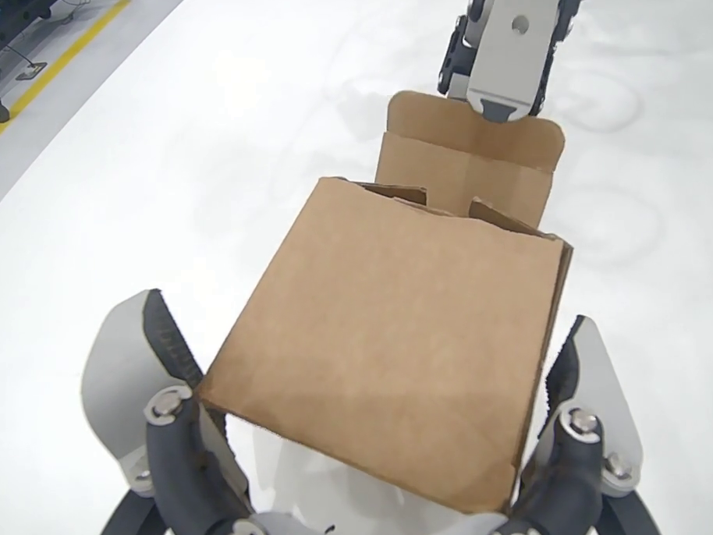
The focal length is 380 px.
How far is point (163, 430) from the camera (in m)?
0.074
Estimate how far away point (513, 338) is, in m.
0.098
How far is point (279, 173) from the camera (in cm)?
24.3
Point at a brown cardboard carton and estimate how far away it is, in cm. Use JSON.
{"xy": [441, 153], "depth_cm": 18.3}
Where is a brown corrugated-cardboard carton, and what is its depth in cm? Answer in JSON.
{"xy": [390, 341], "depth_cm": 9.7}
